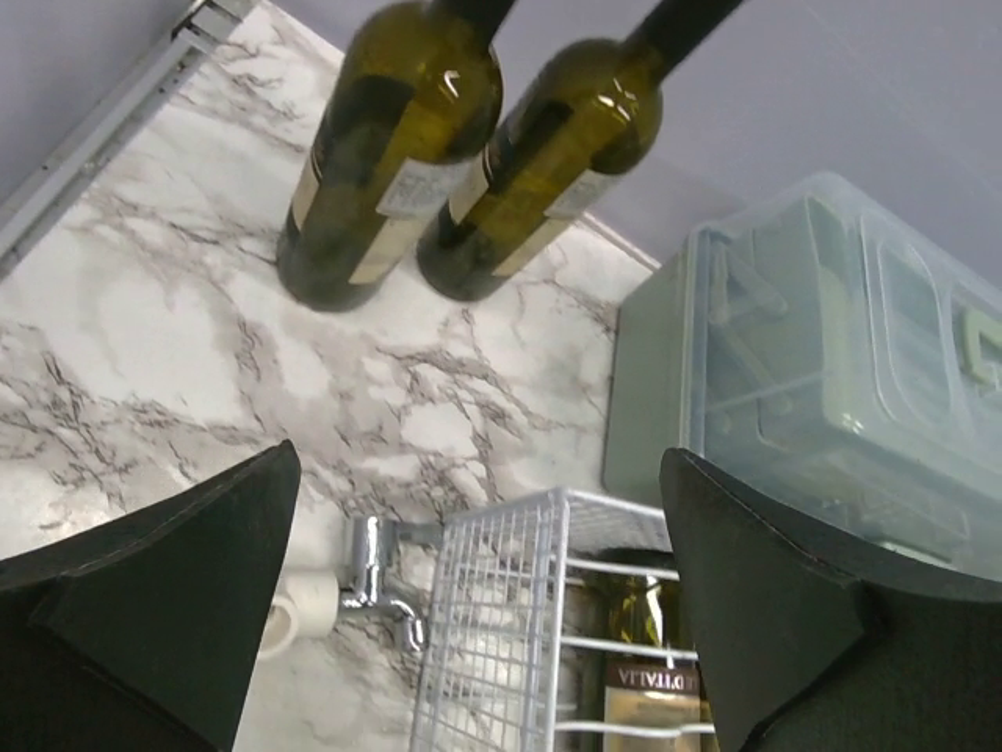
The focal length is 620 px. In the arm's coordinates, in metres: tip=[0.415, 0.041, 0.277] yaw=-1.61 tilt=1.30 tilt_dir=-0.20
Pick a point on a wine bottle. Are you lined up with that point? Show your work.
Wine bottle: pixel (412, 110)
Spot straight below the gripper: (276, 559)
Gap right in the image ~ -0.003 m
Gap up in the image ~ 0.167 m
Image right, in the arm's axes = (cos(yaw), sin(yaw)) = (cos(-1.61), sin(-1.61)) = (-0.039, -0.999)
Image up, in the arm's axes = (-sin(yaw), cos(yaw)) = (0.999, -0.039)
Move = gap right * image right + gap up * image up = -0.003 * (-0.039, -0.999) + 0.167 * (0.999, -0.039) = (0.167, -0.004) m
Target = tip + move = (0.415, 0.041) + (0.167, -0.004) = (0.582, 0.037) m
Length of the move = sqrt(0.167**2 + (-0.004)**2) = 0.167 m
Lined up (within 0.02 m)? 0.167 >= 0.02, so no
